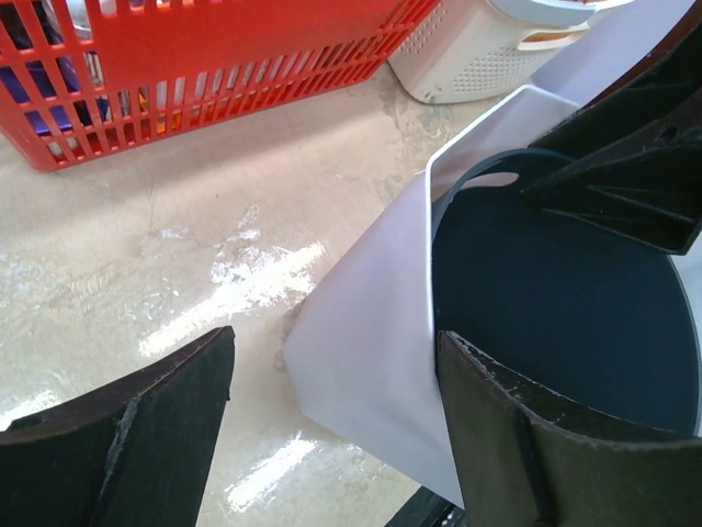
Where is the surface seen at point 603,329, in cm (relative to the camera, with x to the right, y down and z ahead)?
(15.0, 3.8, 25.9)

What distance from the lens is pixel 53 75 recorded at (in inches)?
10.18

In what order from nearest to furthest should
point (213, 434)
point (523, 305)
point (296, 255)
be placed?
point (213, 434) < point (523, 305) < point (296, 255)

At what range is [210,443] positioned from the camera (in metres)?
0.123

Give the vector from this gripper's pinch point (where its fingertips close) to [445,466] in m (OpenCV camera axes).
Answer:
(0.044, 0.058, 0.027)

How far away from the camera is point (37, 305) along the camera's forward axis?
34.2cm

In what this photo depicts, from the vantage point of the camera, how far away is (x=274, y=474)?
382mm

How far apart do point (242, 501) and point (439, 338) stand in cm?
30.6

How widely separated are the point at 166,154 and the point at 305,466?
328mm

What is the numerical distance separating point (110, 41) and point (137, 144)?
159mm

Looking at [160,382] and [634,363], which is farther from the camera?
[634,363]

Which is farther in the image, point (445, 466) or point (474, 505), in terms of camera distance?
point (445, 466)

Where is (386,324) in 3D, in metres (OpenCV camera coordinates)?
(0.012, 0.024, 0.180)

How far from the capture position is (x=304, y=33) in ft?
1.169

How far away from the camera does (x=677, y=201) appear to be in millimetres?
190

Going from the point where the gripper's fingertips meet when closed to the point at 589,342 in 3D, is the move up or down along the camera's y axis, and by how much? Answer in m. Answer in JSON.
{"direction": "down", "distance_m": 0.022}

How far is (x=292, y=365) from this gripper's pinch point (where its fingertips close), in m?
0.242

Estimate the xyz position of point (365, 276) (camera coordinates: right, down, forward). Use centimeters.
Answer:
(0.4, 0.4, 21.0)

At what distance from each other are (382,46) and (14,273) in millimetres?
411

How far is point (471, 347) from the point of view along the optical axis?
4.71 inches

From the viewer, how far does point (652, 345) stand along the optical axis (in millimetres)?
245

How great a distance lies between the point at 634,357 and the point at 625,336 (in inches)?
0.50

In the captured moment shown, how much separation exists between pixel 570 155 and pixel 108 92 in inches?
12.12

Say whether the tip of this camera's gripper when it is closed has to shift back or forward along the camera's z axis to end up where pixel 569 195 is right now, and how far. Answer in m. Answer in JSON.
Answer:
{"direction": "forward", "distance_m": 0.067}

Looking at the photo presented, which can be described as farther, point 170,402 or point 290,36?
point 290,36

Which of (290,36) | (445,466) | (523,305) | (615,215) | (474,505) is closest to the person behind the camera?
(474,505)

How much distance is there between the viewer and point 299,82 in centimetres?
44.5
